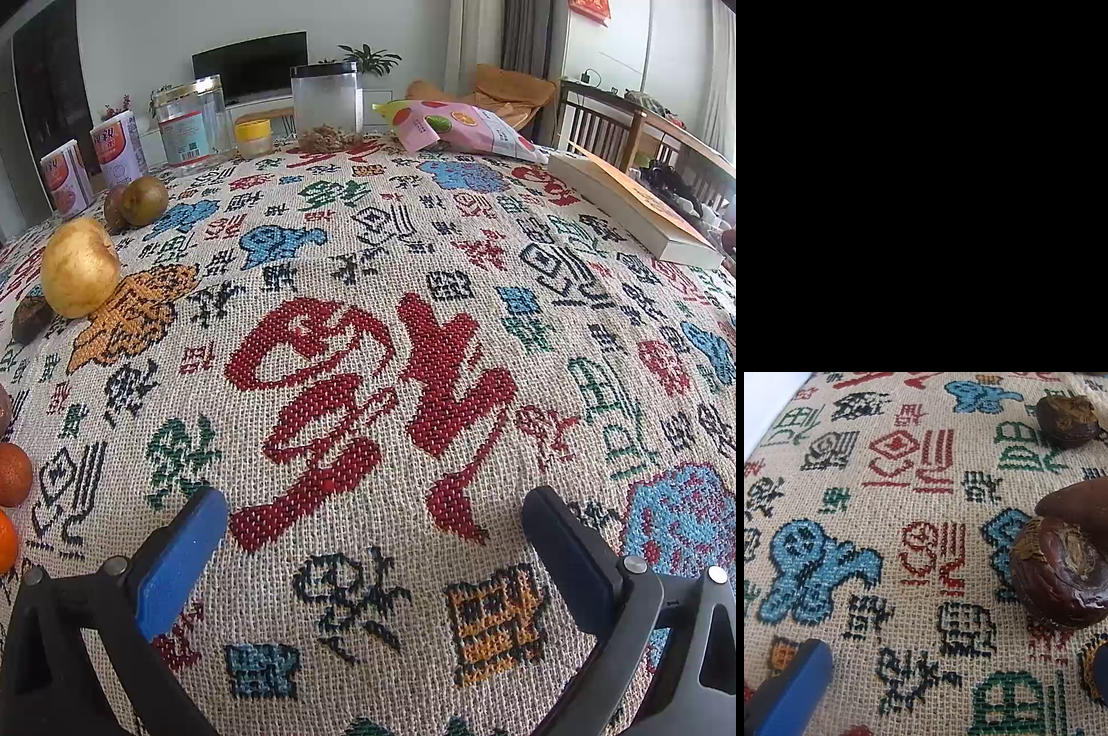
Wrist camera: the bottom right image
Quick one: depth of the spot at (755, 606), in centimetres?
13.4 centimetres.

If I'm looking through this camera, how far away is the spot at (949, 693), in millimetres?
107 millimetres.

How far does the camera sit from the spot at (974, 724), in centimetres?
10.0 centimetres.

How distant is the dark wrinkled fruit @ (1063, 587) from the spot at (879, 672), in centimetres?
7.1 centimetres.

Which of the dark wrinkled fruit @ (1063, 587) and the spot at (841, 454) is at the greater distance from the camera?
The spot at (841, 454).

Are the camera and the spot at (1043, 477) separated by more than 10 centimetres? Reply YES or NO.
YES.

